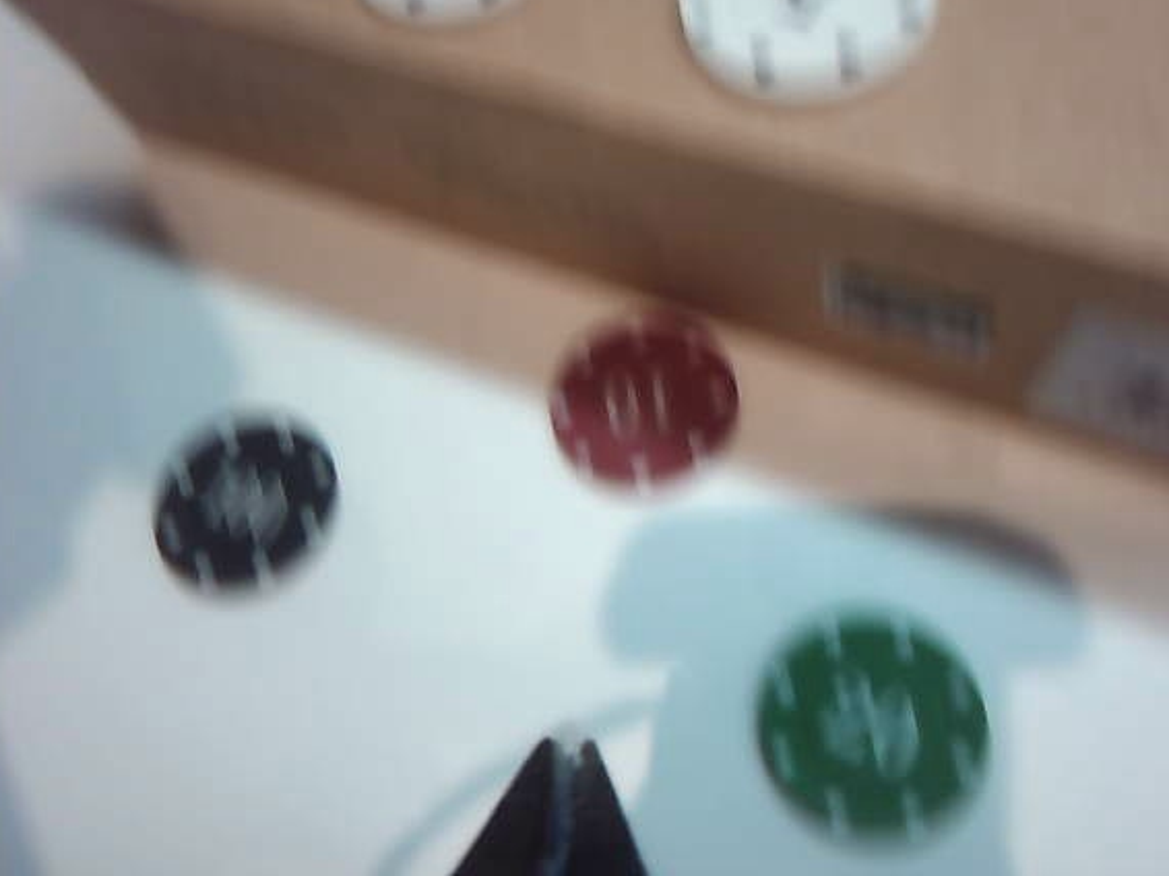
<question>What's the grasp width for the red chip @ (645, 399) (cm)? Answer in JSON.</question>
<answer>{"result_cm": 3.8}</answer>
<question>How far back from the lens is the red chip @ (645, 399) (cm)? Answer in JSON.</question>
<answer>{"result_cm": 19.2}</answer>
